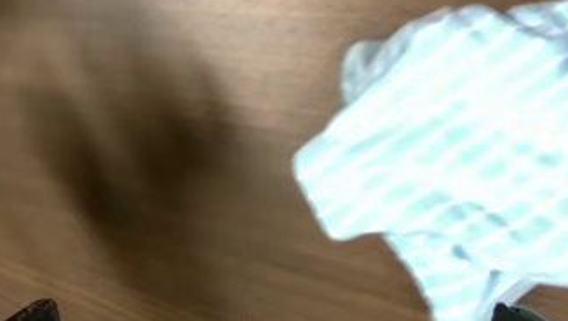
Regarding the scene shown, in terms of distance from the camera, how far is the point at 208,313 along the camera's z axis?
1.163ft

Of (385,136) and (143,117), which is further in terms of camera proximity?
(143,117)

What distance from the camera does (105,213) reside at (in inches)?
14.93

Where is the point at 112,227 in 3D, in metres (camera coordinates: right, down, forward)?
(-0.114, 0.044, 0.379)

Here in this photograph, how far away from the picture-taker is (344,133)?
0.248 metres

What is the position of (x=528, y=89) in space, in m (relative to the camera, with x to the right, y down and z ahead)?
(0.092, -0.027, 0.210)

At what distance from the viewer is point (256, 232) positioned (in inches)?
12.87

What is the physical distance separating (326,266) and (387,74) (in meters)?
0.122

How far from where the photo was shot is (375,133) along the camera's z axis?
0.242 m

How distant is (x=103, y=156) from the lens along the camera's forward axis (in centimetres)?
37.1

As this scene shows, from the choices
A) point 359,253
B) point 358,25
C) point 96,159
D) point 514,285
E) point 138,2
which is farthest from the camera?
point 96,159

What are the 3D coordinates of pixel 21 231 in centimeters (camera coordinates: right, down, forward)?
(-19.3, 5.2, 42.2)

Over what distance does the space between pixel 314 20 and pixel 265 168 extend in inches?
3.38

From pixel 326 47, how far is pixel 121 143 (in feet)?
0.506

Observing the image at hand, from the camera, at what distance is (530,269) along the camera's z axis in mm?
226

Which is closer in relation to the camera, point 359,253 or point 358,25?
point 358,25

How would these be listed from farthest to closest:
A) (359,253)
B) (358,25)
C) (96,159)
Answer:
(96,159) > (359,253) > (358,25)

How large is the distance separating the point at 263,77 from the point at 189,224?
0.105 metres

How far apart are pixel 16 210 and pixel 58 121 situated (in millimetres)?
85

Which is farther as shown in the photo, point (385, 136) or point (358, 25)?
point (358, 25)

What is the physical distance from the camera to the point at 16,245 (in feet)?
1.403

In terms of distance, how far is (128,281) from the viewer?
0.381m

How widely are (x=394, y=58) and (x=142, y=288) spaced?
235 mm
